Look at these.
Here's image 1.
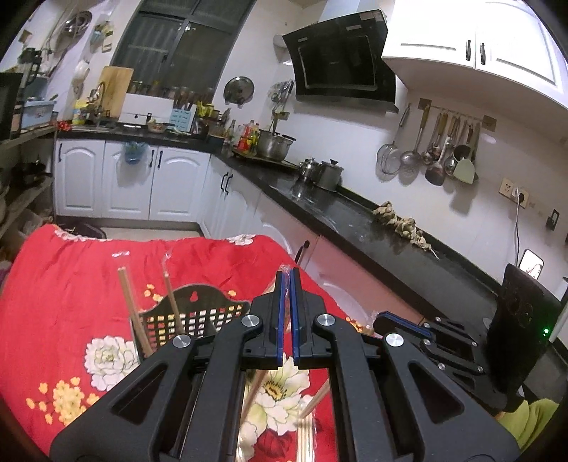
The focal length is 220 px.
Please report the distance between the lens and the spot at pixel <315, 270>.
67.3 centimeters

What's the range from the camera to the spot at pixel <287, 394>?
28.0 centimeters

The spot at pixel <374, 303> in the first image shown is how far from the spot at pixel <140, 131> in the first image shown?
180.0 centimeters

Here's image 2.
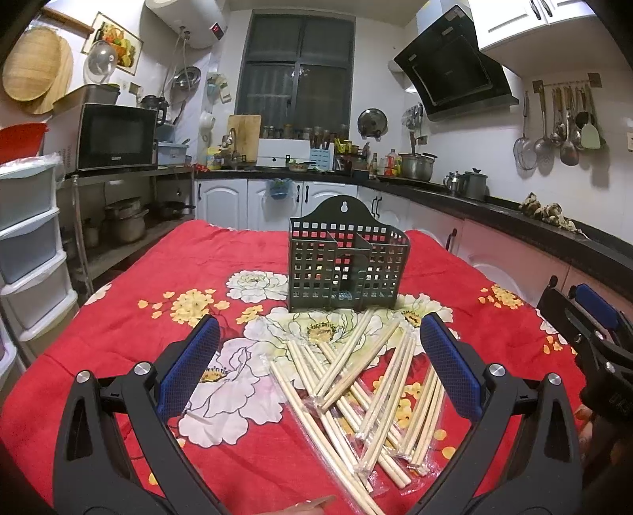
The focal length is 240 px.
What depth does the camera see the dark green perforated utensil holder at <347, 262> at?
36.5 centimeters

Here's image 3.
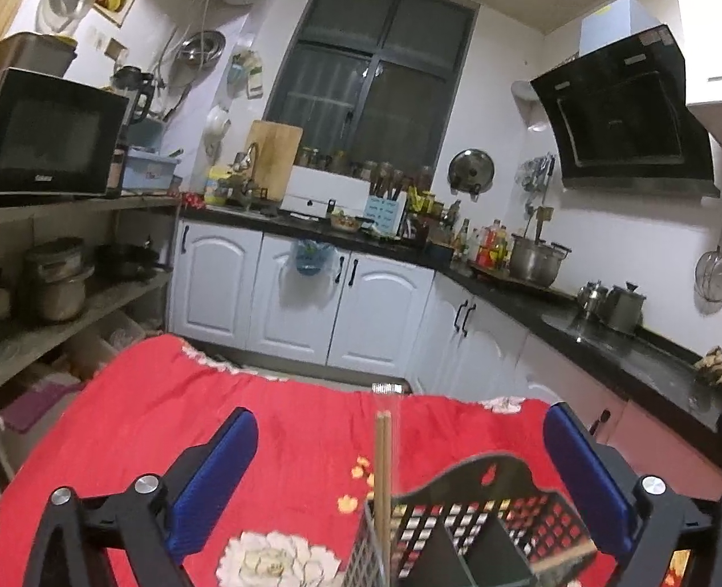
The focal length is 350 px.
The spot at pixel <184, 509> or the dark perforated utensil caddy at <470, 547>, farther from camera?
The dark perforated utensil caddy at <470, 547>

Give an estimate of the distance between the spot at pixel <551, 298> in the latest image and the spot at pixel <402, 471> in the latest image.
110.2 centimeters

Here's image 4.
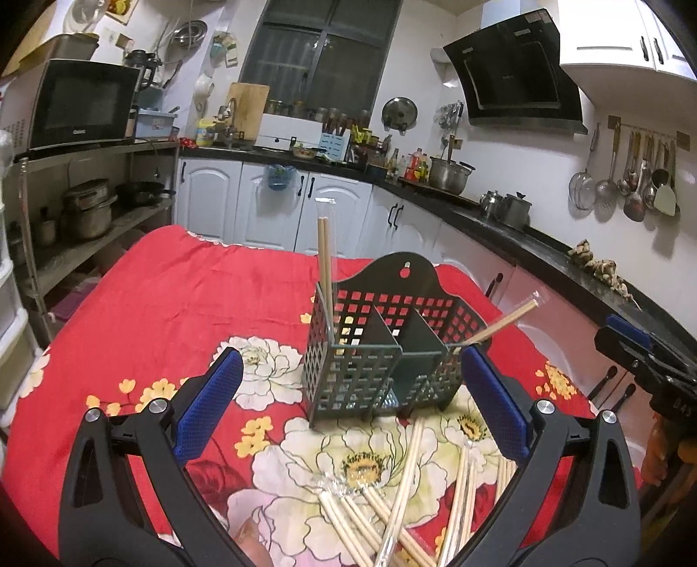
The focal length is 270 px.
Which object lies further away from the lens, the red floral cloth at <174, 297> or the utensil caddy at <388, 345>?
The red floral cloth

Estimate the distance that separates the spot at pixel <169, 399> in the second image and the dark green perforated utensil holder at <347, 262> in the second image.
32.4 centimeters

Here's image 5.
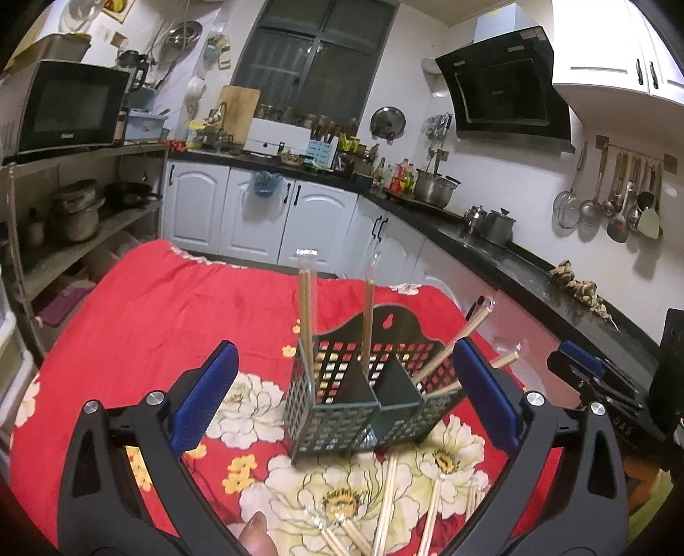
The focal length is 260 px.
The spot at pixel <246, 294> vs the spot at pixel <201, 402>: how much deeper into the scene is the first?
39.6 centimeters

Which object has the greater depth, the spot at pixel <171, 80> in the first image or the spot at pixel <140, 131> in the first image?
The spot at pixel <171, 80> in the first image

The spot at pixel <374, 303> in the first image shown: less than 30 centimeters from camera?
No

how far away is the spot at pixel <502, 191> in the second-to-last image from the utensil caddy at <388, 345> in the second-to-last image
143.2 centimeters

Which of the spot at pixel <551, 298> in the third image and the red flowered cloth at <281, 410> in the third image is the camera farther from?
The spot at pixel <551, 298> in the third image

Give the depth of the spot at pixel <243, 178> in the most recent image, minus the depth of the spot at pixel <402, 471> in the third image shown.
103.4 centimeters

